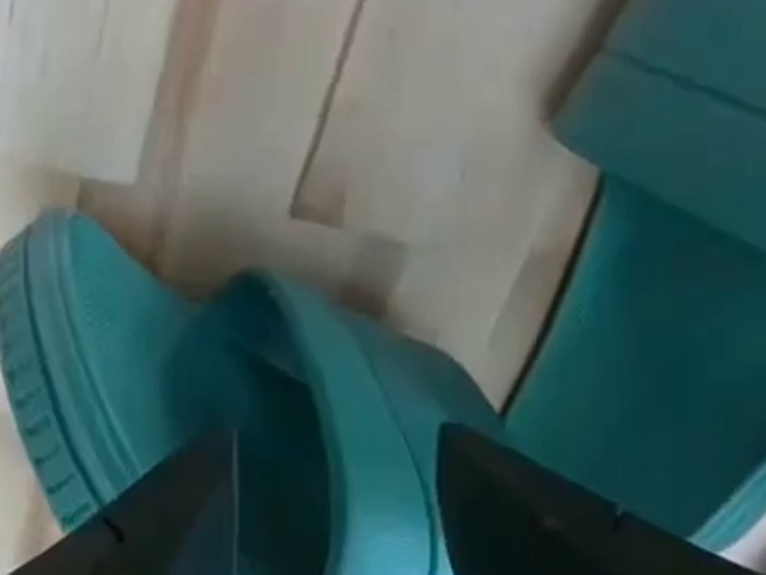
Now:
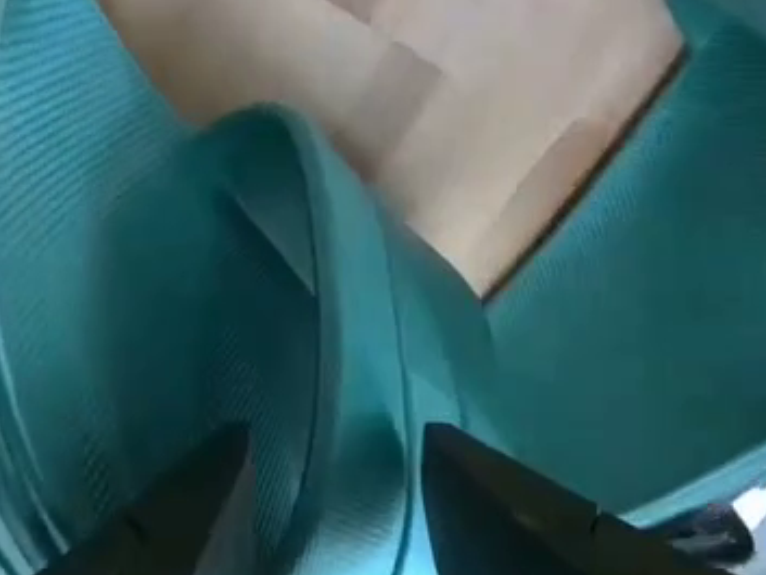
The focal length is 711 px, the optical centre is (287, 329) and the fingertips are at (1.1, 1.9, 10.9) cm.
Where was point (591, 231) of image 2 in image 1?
[578, 320]
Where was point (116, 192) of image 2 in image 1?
[164, 357]
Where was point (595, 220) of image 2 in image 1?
[578, 312]
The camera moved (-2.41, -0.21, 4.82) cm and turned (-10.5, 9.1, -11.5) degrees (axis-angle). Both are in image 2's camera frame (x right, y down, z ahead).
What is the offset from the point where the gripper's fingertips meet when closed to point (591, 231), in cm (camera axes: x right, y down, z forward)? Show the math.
In image 1: (578, 320)
Lens distortion: small
With the camera's turn undone = (578, 320) rotated by (10.5, -9.1, 11.5) degrees = (465, 238)
Parallax in x = 465 − 591 = -126 px
Pixels from centre = 465 − 287 = 178 px
Depth = (focal length × move right − pixels from centre × move ahead) ÷ parallax = (711 × (-2.41) − 178 × 4.82) ÷ (-126) = (-1713.51 − 857.96) ÷ (-126) = -2571.47 ÷ (-126) = 20.4 cm
Right of the camera = (x − centre x) × depth ÷ focal length = (591 − 287) × 20.4 ÷ 711 = 8.7 cm
Down from the camera = (y − centre y) × depth ÷ focal length = (231 − 329) × 20.4 ÷ 711 = -2.8 cm
Offset = (right, down, depth) − fingertips = (8.7, -2.8, 20.4) − (1.1, 1.9, 10.9) = (7.6, -4.7, 9.5) cm
Between the fingers? no
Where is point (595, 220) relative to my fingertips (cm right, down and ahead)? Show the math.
In image 1: (578, 312)
Lens distortion: small
With the camera's turn undone = (578, 312) rotated by (10.5, -9.1, 11.5) degrees = (467, 230)
Parallax in x = 467 − 595 = -128 px
Pixels from centre = 467 − 287 = 180 px
Depth = (focal length × move right − pixels from centre × move ahead) ÷ parallax = (711 × (-2.41) − 180 × 4.82) ÷ (-128) = (-1713.51 − 867.6) ÷ (-128) = -2581.11 ÷ (-128) = 20.2 cm
Right of the camera = (x − centre x) × depth ÷ focal length = (595 − 287) × 20.2 ÷ 711 = 8.8 cm
Down from the camera = (y − centre y) × depth ÷ focal length = (220 − 329) × 20.2 ÷ 711 = -3.1 cm
Offset = (right, down, depth) − fingertips = (8.8, -3.1, 20.2) − (1.1, 1.9, 10.9) = (7.7, -5.0, 9.3) cm
Between the fingers? no
